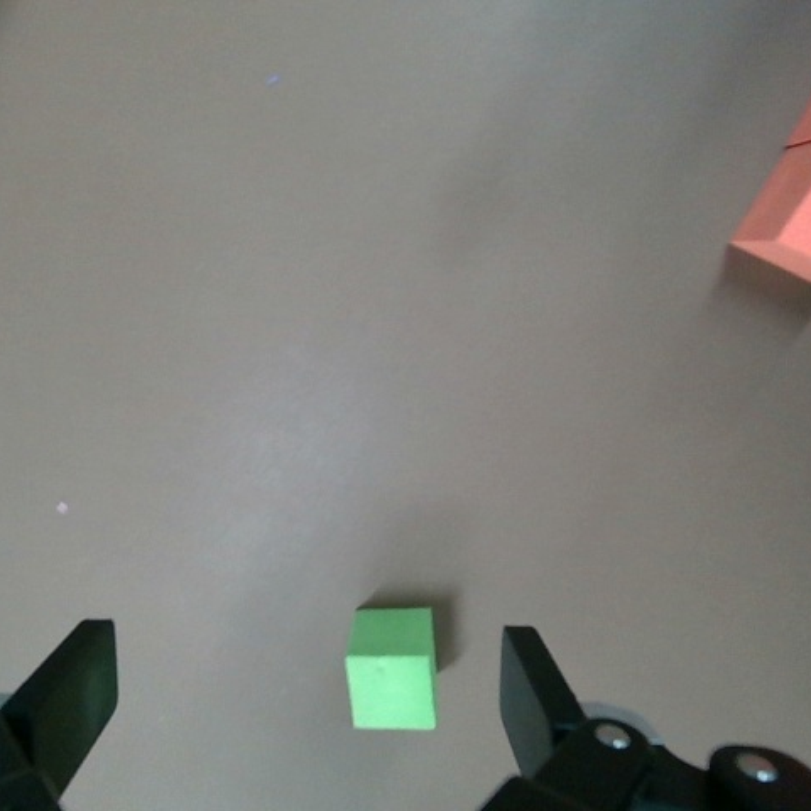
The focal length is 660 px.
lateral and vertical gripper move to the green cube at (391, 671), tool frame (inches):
right by 1.5 and down by 5.6
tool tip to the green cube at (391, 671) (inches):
12.4
